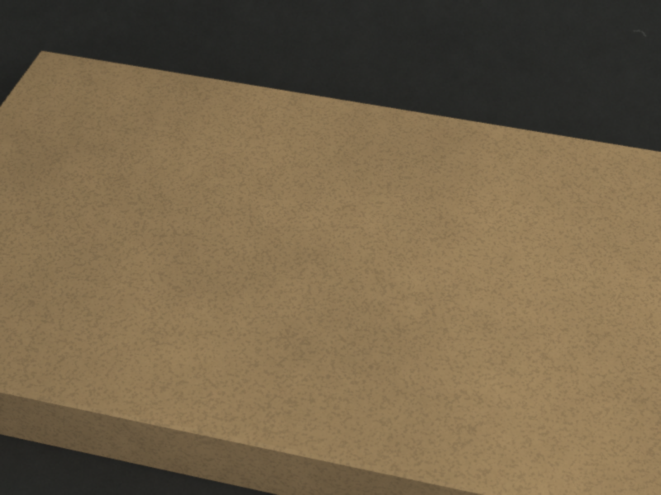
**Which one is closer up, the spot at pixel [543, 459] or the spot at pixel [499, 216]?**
spot at pixel [543, 459]

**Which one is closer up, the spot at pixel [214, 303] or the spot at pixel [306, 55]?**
spot at pixel [214, 303]

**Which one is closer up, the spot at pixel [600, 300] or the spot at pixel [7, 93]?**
spot at pixel [600, 300]

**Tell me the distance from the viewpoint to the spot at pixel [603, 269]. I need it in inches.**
12.3

